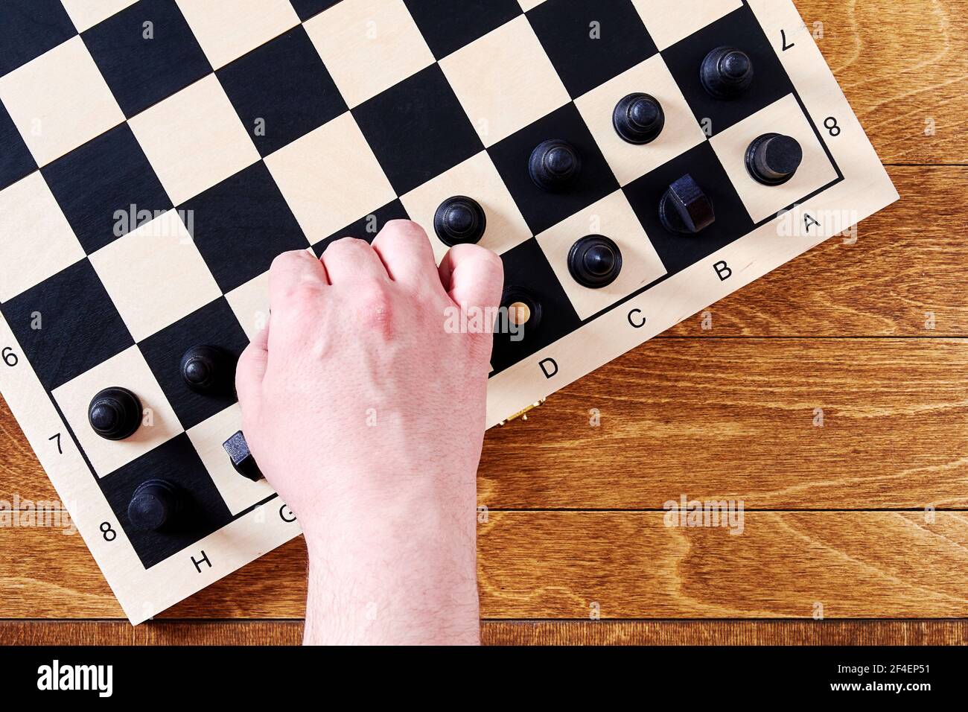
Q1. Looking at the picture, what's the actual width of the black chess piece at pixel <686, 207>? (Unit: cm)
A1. Close to 2.1 cm.

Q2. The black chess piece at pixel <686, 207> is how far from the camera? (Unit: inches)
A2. About 15.1 in from the camera.

